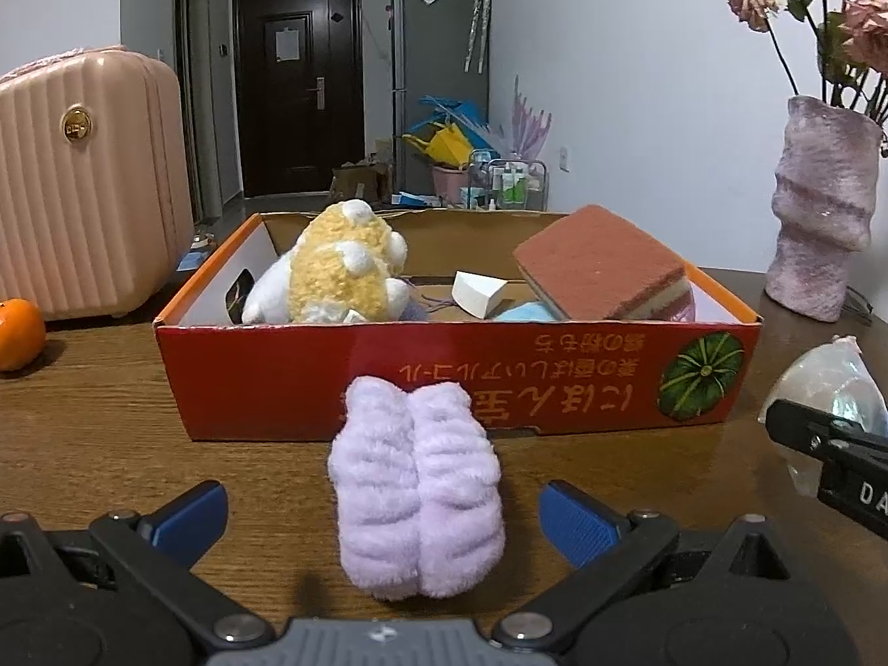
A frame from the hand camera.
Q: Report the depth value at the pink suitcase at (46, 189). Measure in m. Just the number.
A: 0.319
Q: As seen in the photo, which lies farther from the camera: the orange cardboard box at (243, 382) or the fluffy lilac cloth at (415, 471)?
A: orange cardboard box
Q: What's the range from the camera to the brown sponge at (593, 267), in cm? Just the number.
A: 25.9
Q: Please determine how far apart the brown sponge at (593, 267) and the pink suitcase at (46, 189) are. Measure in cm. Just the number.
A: 41.5
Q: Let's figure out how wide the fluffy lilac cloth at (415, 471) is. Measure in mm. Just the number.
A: 55
